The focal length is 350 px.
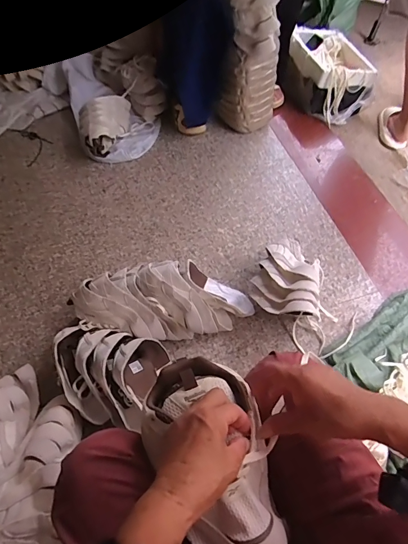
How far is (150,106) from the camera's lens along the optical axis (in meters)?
1.45

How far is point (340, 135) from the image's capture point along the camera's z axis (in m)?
1.42

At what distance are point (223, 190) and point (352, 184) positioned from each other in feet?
1.59

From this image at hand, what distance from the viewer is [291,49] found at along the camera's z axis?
1.51m

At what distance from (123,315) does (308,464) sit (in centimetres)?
56.1

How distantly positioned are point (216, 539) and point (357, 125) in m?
1.58

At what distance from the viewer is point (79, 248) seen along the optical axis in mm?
1112

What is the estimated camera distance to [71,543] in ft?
1.11

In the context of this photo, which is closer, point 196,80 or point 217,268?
point 217,268

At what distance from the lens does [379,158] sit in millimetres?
1405

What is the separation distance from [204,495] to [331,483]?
17.6cm

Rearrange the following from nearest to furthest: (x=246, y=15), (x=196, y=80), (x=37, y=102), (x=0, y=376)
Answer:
(x=0, y=376) < (x=246, y=15) < (x=196, y=80) < (x=37, y=102)

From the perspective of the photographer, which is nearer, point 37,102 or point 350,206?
point 350,206

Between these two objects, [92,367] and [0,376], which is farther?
[0,376]

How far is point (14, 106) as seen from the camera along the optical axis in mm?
1518

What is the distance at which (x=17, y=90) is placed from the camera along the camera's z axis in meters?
1.54

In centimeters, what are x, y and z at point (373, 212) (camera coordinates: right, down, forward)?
(60.5, -20.6, 126.0)

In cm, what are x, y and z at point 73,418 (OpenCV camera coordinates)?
(-28.3, 32.0, 76.0)

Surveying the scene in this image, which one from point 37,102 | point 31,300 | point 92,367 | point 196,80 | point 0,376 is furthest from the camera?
point 37,102

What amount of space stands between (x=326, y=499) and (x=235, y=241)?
820 millimetres

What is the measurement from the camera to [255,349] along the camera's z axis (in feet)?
2.97

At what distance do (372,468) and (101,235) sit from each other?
0.97 metres

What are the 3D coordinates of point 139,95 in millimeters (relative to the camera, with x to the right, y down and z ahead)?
(-248, -676, 1440)
